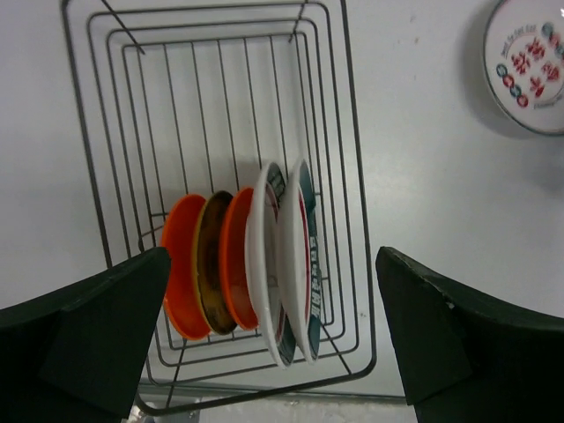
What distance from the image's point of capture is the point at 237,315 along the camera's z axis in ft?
1.009

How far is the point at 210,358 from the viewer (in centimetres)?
45.3

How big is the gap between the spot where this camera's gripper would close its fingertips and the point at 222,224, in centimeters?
16.8

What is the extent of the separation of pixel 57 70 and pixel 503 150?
569 millimetres

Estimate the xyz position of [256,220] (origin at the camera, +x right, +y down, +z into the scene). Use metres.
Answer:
(-0.020, 0.003, 0.252)

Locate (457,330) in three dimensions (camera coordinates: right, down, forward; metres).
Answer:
(0.041, 0.027, 0.080)

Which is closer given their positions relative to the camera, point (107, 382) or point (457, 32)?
point (107, 382)

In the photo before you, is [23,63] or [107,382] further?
[23,63]

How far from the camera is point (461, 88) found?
44.7cm

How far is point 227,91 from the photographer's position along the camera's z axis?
413 millimetres

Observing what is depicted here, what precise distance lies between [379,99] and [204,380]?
1.418 ft

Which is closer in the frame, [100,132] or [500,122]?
[100,132]

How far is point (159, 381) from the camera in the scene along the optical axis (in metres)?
0.448

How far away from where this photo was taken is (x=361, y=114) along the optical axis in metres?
0.436

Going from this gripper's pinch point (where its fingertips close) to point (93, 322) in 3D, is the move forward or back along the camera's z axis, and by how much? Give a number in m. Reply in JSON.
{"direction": "back", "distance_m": 0.059}

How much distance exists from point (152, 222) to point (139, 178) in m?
0.056

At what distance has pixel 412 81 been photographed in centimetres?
43.9

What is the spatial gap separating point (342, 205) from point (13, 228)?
40.1 centimetres

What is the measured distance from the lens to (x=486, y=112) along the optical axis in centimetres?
45.5

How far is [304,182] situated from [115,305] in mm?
278

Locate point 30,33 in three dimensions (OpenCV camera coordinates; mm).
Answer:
(-285, -205, 383)

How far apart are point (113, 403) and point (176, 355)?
1.245 feet

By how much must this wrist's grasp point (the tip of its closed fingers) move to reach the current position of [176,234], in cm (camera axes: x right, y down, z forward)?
(-9.0, 0.0, 15.6)

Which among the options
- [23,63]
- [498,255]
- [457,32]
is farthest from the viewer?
[498,255]

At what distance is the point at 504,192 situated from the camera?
1.551ft

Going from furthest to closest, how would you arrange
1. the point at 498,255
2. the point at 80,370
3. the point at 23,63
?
the point at 498,255
the point at 23,63
the point at 80,370

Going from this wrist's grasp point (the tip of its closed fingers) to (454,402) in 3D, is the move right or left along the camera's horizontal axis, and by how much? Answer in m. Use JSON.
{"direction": "right", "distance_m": 0.047}
